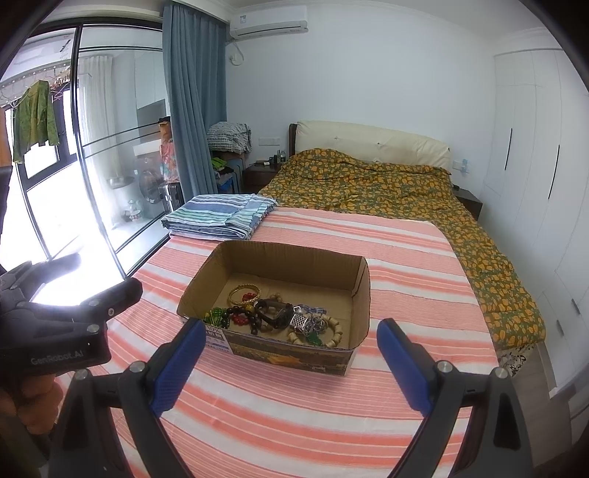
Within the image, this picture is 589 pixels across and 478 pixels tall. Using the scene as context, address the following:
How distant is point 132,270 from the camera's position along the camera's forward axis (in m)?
1.604

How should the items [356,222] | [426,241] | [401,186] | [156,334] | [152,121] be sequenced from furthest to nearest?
[152,121]
[401,186]
[356,222]
[426,241]
[156,334]

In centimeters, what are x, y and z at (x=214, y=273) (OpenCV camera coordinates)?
(-15.4, 4.0, 44.0)

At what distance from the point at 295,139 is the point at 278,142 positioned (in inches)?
9.68

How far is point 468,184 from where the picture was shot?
199.8 cm

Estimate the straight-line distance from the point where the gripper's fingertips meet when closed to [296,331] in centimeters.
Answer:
25.5

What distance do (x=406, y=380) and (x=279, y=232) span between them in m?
0.602

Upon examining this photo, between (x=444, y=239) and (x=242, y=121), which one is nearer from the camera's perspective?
(x=444, y=239)

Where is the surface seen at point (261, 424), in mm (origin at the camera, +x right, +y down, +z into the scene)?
(-41, 238, 250)

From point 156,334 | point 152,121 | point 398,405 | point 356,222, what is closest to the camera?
point 398,405

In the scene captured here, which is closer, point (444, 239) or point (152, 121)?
point (444, 239)

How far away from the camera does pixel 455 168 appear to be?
1957 mm

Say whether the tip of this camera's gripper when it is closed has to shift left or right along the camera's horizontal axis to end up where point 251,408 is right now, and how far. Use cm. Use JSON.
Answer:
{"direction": "left", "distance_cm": 5.8}

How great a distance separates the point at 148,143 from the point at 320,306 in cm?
274.2

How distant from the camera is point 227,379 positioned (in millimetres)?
308

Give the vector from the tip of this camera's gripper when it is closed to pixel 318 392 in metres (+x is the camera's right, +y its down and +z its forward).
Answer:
(0.041, 0.170, 0.162)

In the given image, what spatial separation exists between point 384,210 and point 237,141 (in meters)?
1.694

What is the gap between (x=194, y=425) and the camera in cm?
23.6

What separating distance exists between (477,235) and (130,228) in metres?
3.570

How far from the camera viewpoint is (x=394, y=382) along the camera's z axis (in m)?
0.290

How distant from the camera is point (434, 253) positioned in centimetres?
56.1

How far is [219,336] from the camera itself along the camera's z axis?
1.032ft

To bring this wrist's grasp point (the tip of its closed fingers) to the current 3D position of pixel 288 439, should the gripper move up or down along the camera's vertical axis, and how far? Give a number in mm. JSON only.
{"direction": "down", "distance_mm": 215}

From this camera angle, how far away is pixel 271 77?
1.930 metres

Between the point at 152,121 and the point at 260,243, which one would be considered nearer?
the point at 260,243

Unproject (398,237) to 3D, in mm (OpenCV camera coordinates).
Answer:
(328, -51, 634)

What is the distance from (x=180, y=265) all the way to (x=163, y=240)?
1.758 meters
